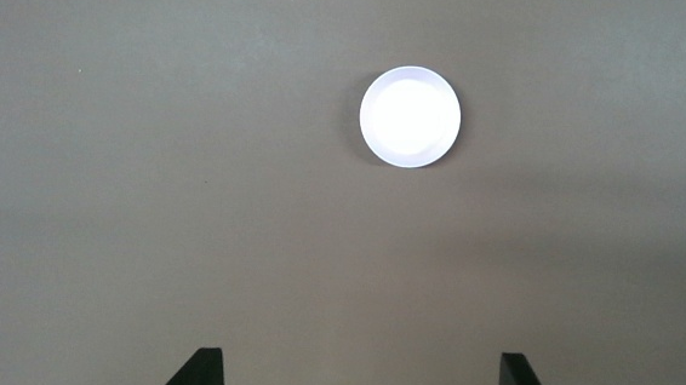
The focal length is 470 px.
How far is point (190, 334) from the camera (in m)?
0.667
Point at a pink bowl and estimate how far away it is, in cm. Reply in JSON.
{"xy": [411, 116], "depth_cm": 59.6}
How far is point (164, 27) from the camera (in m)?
0.584
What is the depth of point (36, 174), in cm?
62.3
